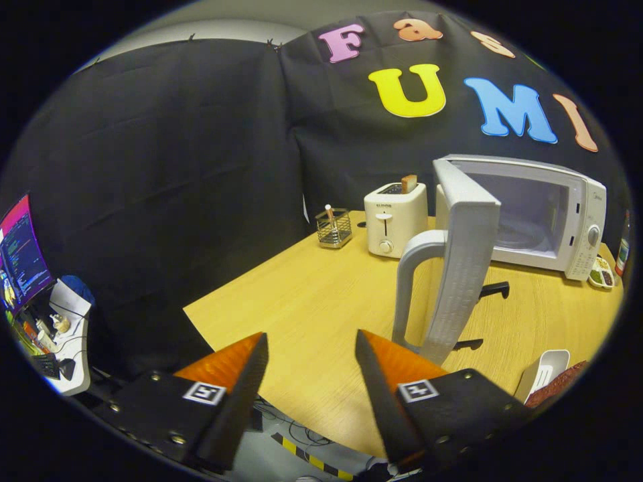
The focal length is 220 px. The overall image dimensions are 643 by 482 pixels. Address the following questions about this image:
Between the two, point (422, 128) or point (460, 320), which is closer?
point (460, 320)

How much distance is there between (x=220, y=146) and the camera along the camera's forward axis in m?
0.729

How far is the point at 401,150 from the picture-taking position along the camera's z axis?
0.780 m

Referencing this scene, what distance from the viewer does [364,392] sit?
20.1 centimetres

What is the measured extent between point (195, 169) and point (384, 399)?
88.3 cm

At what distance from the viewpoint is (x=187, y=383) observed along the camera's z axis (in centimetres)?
5.9

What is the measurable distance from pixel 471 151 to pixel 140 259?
128.7cm

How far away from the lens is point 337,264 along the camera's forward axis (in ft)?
1.740

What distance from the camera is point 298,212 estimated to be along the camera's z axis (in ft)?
3.544

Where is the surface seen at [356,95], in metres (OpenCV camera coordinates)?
(0.162, -0.738, 0.752)

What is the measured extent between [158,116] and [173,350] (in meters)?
1.118

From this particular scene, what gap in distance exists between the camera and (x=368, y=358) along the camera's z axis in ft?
0.340

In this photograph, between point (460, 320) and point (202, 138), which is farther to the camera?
point (202, 138)

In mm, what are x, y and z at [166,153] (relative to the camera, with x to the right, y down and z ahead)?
(-552, -372, 585)

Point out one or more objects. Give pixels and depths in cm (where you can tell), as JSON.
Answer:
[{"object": "microwave", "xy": [538, 214]}, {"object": "wooden table", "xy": [319, 301], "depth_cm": 40.2}, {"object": "toaster", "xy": [394, 217], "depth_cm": 45.0}, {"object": "wire basket", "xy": [335, 229]}]

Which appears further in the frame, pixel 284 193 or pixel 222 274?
pixel 284 193

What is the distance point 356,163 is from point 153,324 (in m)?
1.181

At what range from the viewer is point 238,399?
61 millimetres
